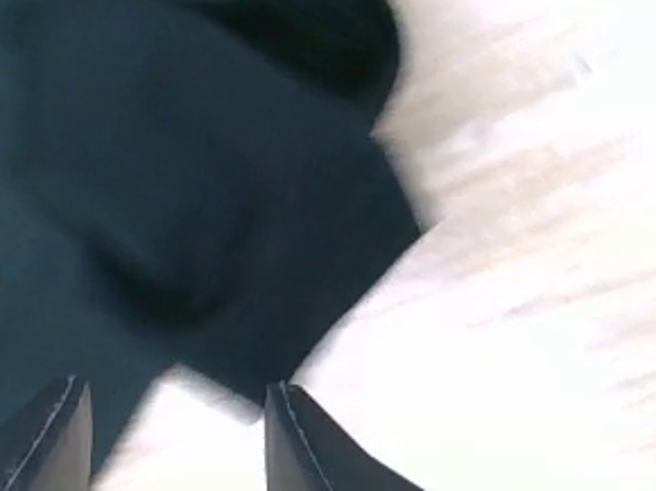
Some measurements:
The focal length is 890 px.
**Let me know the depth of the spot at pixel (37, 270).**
~25.1 cm

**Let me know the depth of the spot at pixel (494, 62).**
~21.6 cm

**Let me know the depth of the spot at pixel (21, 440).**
~10.6 cm

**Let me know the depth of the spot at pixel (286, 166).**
~22.2 cm

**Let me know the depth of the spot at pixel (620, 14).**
~20.8 cm

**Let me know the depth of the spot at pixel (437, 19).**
~21.5 cm

